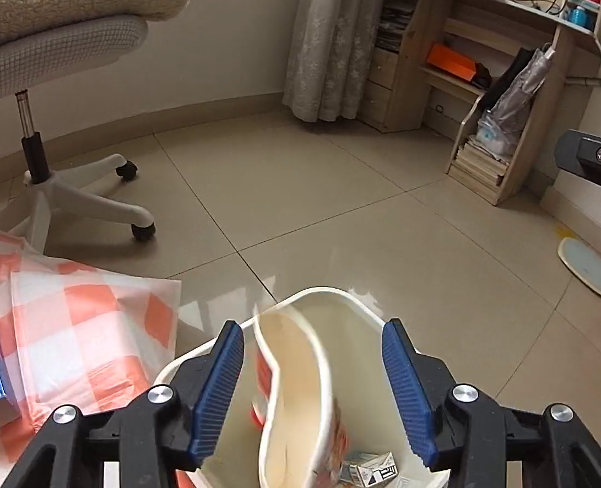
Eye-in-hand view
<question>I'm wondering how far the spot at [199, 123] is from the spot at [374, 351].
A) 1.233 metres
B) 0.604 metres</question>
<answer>A)</answer>
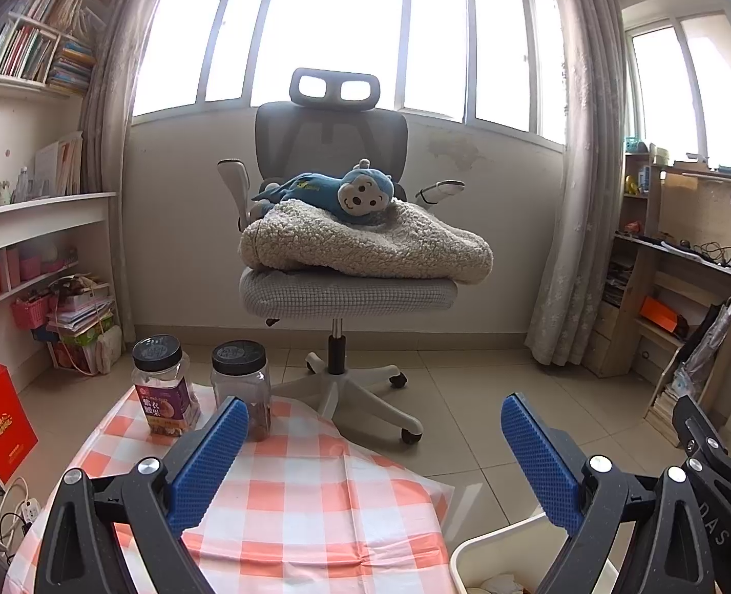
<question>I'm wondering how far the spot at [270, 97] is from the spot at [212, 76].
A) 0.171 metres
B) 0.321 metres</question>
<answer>B)</answer>
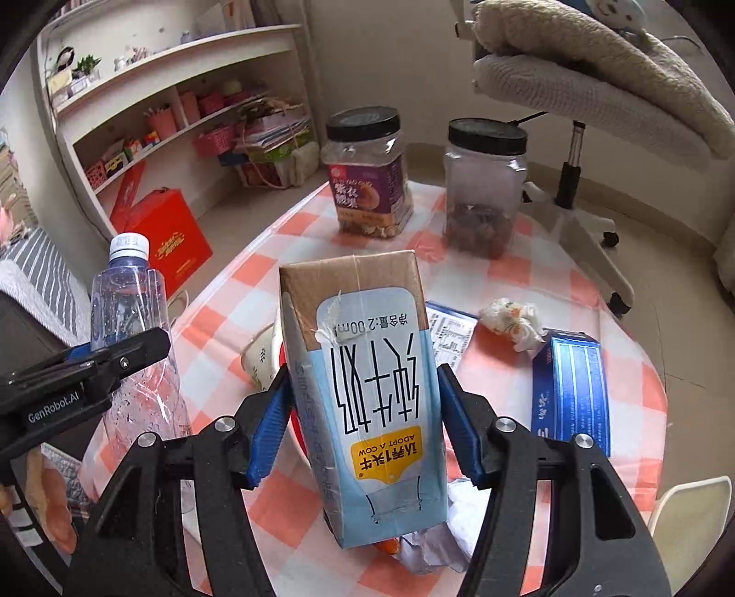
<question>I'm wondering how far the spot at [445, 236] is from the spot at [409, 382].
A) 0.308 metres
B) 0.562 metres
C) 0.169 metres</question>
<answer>A)</answer>
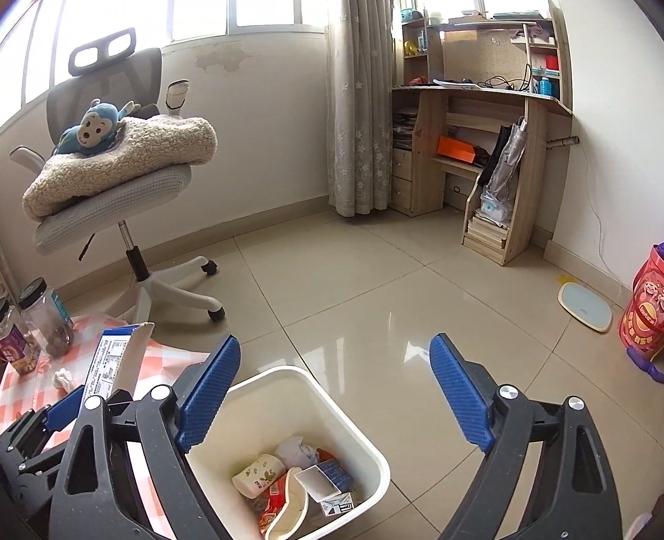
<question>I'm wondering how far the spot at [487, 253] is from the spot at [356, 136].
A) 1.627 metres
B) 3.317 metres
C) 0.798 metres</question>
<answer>C)</answer>
